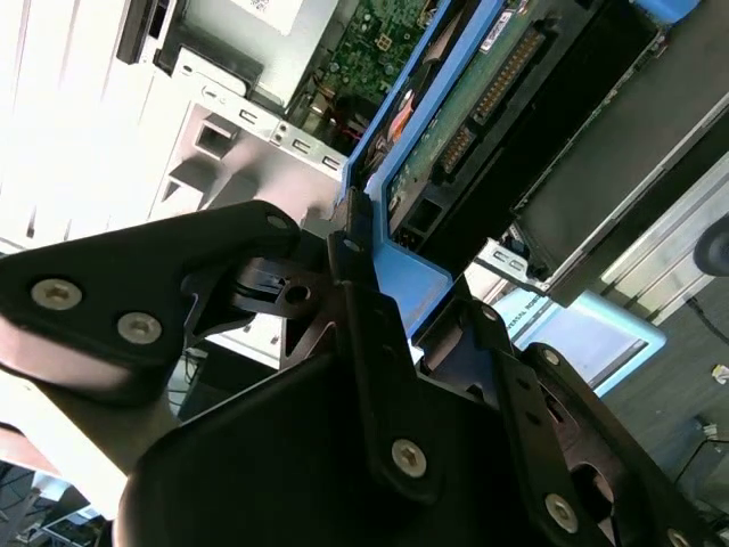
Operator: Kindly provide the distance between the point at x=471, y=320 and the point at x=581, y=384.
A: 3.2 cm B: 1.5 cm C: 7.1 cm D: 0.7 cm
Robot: A
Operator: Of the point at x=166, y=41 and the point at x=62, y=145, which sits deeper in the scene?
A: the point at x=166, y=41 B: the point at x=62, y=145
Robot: B
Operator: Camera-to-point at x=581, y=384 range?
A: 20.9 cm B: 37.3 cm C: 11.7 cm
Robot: C
